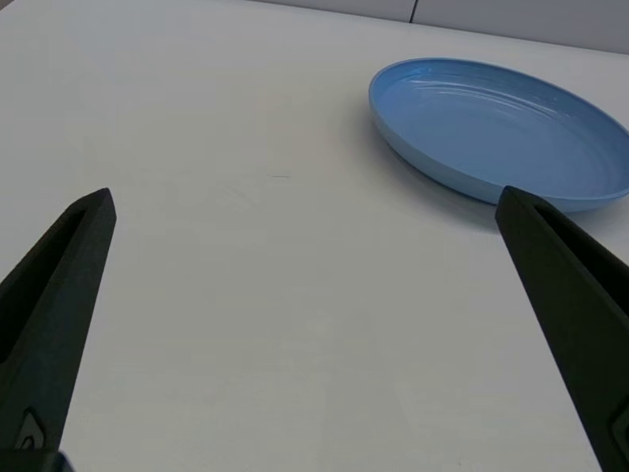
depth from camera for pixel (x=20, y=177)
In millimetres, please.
289 millimeters
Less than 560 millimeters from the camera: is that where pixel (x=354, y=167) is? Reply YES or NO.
YES
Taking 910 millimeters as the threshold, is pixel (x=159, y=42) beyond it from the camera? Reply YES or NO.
NO
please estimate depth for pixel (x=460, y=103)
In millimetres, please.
441 millimeters
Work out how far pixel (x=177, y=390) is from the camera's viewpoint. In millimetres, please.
210 millimeters
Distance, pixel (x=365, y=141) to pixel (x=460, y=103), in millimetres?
114 millimeters
